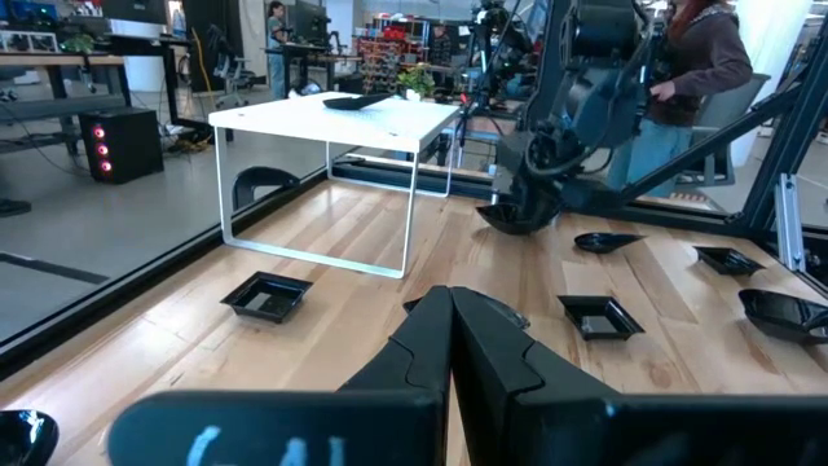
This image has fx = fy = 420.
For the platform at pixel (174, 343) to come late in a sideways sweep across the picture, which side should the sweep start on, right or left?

right

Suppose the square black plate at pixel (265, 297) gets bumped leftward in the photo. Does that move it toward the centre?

no

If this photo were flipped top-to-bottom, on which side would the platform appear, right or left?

left

